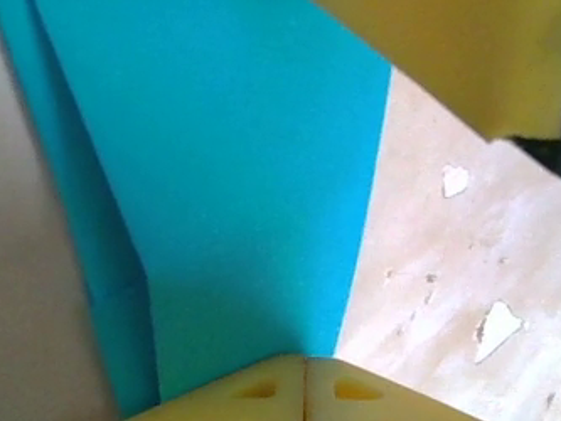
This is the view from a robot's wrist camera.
The distance from the spot at pixel 206,204 to the layered blue paper plane seen at 213,147 is 0.007m.
Looking through the camera, the layered blue paper plane seen at 213,147 is about 0.074m away.
Between the spot at pixel 403,138 and the spot at pixel 142,197, the one more in the foreground is the spot at pixel 142,197.
The depth at the spot at pixel 206,204 is 0.077m.
From the lens, the spot at pixel 160,260 is about 0.075m away.
